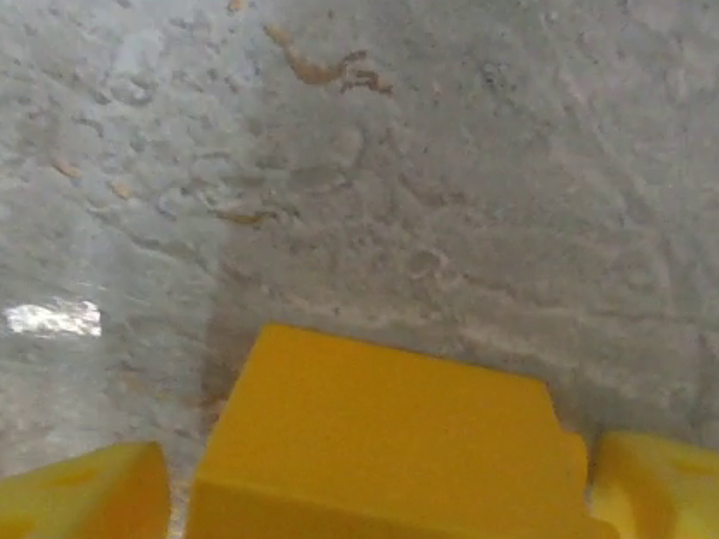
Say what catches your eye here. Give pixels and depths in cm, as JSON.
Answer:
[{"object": "yellow brick", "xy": [390, 476], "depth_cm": 7.1}]

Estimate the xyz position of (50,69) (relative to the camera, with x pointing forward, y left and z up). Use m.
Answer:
(0.081, 0.038, 0.024)

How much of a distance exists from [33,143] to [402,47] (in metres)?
0.05

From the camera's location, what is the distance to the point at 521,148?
0.08 metres

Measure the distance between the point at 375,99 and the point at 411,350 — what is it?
0.03 m

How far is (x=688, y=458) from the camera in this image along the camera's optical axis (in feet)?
0.27

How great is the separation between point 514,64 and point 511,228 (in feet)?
0.07

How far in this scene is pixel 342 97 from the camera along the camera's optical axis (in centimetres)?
7.9

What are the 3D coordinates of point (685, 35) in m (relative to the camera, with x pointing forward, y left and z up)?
(0.073, -0.037, 0.027)

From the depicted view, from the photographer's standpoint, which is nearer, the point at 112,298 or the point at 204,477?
the point at 204,477

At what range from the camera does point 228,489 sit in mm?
67

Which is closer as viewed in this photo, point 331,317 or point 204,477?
point 204,477

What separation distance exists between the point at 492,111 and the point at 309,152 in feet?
0.07

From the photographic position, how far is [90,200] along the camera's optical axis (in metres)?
0.09

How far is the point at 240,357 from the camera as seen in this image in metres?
0.09

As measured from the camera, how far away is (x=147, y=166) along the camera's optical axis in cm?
8.4

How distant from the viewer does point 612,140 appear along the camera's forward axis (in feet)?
0.26
